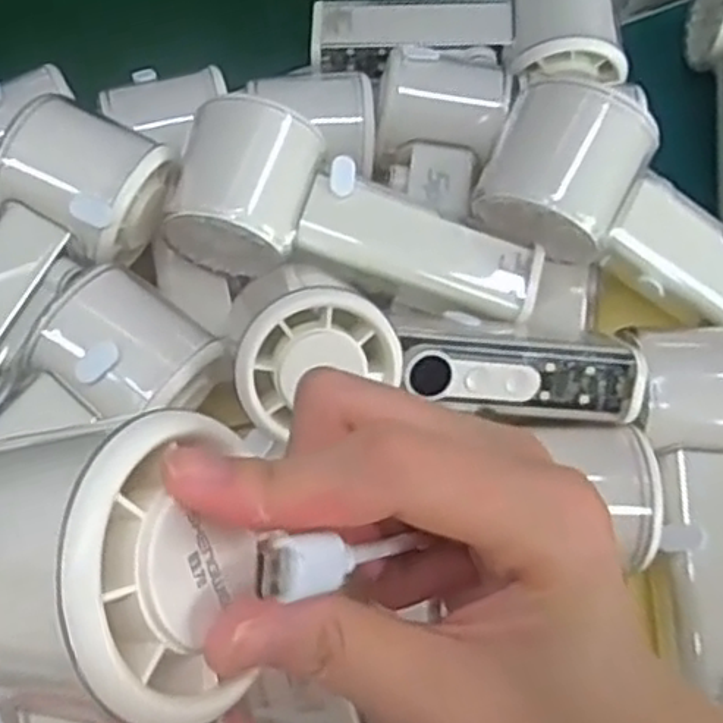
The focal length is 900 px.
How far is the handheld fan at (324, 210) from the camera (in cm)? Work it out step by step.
Edges: (181, 164), (535, 283)
Physical span ≈ 15.4 cm
Span in the image = √((535 − 181)² + (283 − 164)²) = 373 px
Distance = focal length × physical span ÷ span in the image = 900 × 15.4 ÷ 373 = 37.2 cm
